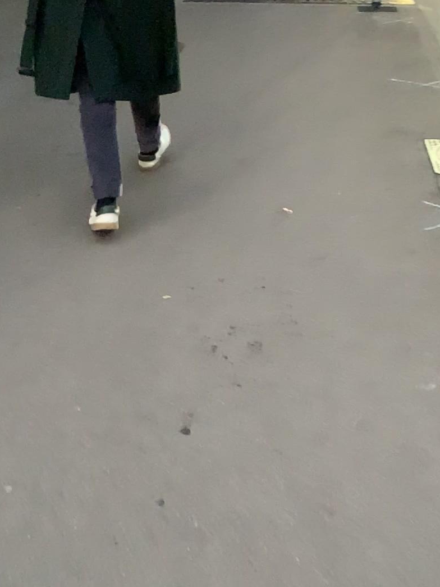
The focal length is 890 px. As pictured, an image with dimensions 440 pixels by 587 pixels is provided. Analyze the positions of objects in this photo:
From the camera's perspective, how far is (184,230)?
11.5 ft

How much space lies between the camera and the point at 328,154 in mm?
4375

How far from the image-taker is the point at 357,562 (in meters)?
1.87

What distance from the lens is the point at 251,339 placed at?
273cm

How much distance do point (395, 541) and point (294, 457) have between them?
14.4 inches

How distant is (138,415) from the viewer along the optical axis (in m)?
2.37

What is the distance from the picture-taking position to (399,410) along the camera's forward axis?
238 centimetres

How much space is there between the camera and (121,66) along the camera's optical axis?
3350 millimetres

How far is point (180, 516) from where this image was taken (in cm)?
200

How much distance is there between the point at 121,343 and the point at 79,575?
38.4 inches

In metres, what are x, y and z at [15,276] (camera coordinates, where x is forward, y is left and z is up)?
(3.15, 0.71, 0.06)

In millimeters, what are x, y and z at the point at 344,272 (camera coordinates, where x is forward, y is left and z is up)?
(3167, -443, 75)

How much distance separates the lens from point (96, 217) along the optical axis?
3341 mm

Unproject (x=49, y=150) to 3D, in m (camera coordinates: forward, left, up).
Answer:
(4.42, 0.83, 0.70)
